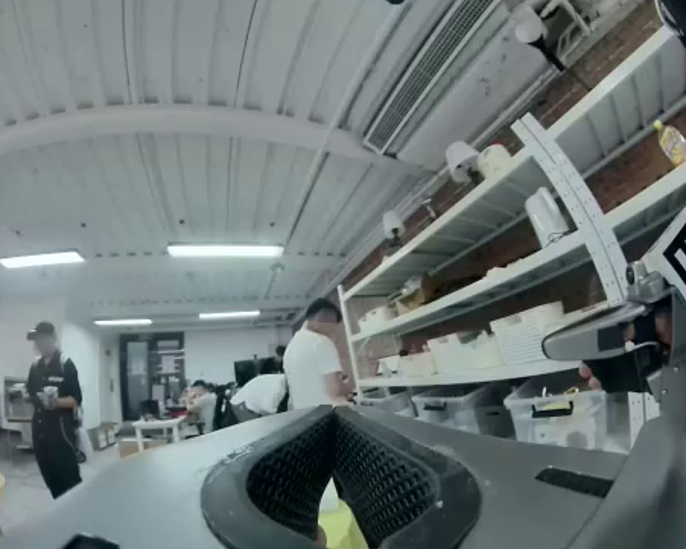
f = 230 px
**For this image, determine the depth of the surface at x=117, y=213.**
approximately 1.74 metres

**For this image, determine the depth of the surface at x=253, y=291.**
approximately 4.56 metres

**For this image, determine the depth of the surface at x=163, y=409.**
approximately 2.35 metres

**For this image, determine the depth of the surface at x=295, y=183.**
approximately 2.18 metres

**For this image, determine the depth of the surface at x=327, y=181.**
approximately 2.27 metres

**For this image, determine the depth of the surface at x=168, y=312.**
approximately 3.98 metres

